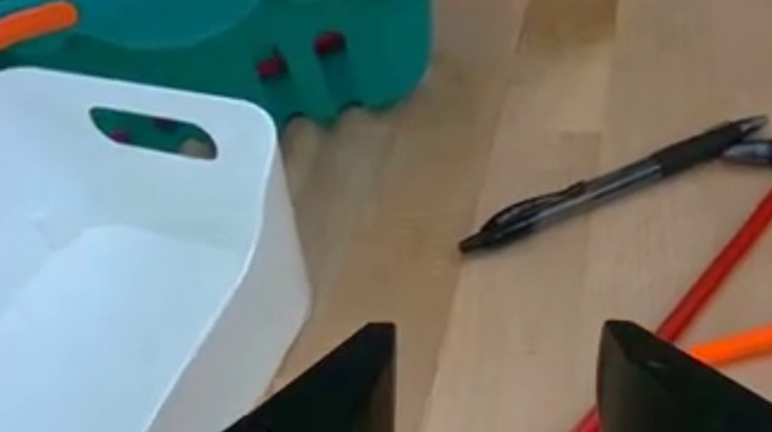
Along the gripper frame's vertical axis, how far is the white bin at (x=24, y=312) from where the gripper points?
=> Down: 8.3 cm.
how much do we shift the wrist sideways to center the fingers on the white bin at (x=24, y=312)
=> Left: 17.5 cm.
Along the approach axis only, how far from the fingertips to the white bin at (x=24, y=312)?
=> 18.0 cm.
